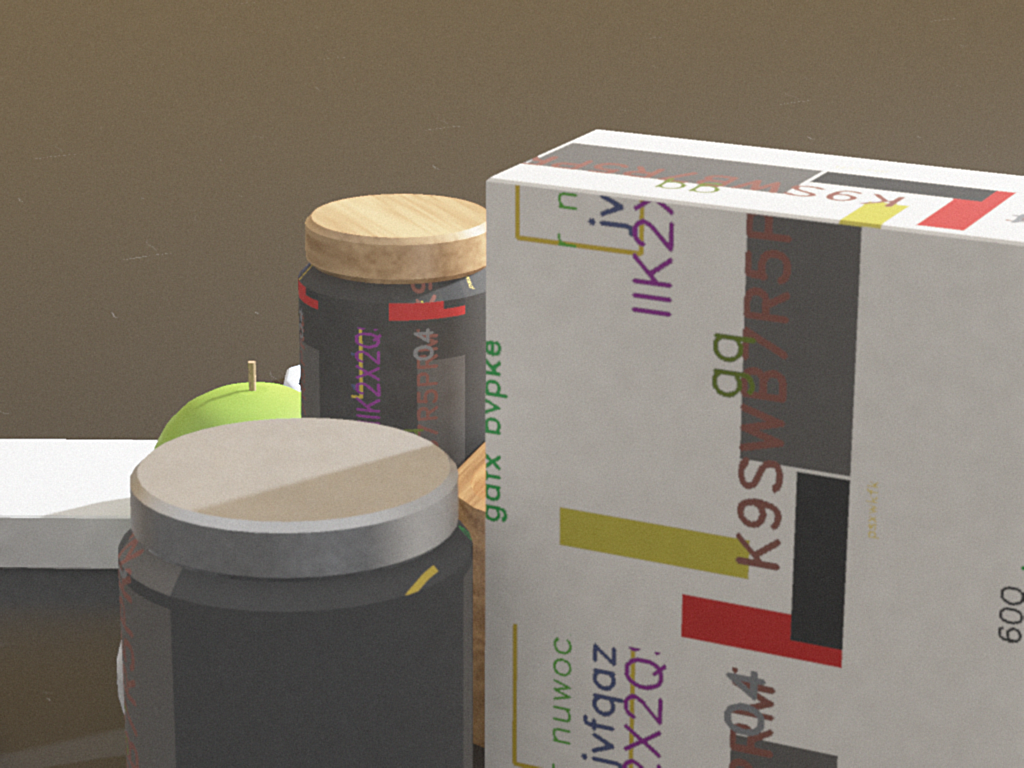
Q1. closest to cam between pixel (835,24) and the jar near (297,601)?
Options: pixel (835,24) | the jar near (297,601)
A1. the jar near (297,601)

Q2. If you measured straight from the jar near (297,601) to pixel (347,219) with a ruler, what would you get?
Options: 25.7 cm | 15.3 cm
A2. 25.7 cm

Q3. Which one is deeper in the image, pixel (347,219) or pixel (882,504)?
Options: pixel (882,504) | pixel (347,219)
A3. pixel (347,219)

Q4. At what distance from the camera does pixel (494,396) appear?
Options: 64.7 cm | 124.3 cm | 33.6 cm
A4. 64.7 cm

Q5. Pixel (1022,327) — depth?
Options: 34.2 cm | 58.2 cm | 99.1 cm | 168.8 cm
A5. 58.2 cm

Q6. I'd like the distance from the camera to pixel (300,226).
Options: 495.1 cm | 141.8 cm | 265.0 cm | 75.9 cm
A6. 141.8 cm

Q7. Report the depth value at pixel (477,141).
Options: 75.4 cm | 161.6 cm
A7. 161.6 cm

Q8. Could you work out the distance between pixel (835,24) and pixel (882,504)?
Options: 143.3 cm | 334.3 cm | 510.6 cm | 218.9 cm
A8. 143.3 cm

